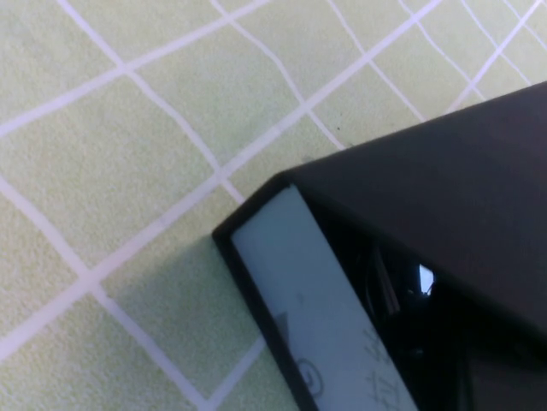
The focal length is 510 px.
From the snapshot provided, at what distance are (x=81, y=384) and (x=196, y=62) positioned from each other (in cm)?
9.6

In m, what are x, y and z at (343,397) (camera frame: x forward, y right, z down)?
(0.113, 0.016, 0.040)

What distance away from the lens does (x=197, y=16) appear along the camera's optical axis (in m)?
0.164

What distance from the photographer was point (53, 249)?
0.369 ft

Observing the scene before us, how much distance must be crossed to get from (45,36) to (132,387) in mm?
91

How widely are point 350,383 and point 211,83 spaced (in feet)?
0.309

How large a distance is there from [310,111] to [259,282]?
0.073 metres

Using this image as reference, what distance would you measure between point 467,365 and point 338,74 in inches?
5.36

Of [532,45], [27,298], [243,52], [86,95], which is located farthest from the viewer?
[532,45]

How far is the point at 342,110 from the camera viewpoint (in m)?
0.183

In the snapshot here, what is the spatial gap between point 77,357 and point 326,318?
0.172ft

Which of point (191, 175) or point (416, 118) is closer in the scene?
point (191, 175)

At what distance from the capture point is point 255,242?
0.389 ft

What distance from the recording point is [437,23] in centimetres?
24.3

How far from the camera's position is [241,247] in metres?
0.124

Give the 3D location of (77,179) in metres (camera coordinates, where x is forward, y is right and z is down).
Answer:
(0.121, -0.045, -0.008)

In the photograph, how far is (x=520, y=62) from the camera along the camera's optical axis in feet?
0.881

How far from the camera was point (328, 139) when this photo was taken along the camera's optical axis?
0.173 meters

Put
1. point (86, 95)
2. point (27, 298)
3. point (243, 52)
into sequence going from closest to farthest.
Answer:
point (27, 298) < point (86, 95) < point (243, 52)

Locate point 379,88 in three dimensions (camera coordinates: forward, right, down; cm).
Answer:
(19.9, 4.2, -4.8)

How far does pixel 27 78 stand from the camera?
127mm

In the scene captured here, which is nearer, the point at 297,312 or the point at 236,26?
the point at 297,312
